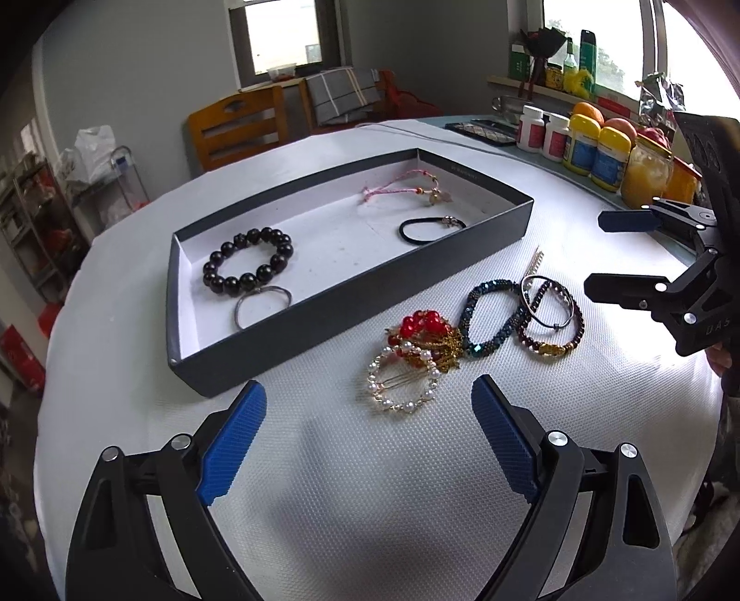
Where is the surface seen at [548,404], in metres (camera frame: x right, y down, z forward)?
(0.103, 0.057, 0.134)

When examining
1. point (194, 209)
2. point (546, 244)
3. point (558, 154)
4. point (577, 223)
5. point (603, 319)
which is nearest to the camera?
point (603, 319)

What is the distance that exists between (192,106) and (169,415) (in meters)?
1.29

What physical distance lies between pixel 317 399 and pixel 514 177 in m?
0.39

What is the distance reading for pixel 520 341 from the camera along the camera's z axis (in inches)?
6.48

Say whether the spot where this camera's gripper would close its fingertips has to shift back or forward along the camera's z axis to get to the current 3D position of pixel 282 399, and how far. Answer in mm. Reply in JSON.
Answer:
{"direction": "forward", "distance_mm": 22}

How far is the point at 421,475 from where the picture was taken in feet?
0.39

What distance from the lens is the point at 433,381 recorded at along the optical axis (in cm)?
14.6

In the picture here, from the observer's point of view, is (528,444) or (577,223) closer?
(528,444)

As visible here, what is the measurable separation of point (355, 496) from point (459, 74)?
1391 millimetres

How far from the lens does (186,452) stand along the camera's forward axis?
0.06m

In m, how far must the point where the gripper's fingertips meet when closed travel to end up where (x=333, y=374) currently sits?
0.04

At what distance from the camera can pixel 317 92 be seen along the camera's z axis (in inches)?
36.11

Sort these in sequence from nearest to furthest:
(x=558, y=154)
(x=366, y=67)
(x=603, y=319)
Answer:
(x=603, y=319)
(x=558, y=154)
(x=366, y=67)

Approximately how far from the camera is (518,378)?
0.486 feet

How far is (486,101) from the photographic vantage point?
869 millimetres

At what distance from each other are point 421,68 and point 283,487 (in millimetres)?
1540

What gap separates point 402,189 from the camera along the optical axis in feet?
1.02

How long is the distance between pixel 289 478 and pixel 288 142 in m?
1.23

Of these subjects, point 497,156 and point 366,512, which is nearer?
point 366,512

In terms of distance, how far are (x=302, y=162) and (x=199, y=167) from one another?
961mm

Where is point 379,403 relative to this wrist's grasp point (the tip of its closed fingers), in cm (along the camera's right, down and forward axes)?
(0.5, 1.8, 1.8)

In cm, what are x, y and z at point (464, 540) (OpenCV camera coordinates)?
(4.4, 11.0, 9.3)

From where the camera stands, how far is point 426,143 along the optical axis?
454 mm

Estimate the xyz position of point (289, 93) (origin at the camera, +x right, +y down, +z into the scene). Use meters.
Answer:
(-0.334, -0.885, 0.913)

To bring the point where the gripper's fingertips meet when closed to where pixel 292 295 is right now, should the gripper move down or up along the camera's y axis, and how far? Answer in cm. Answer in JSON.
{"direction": "up", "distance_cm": 4.2}

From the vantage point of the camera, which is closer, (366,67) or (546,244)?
(546,244)
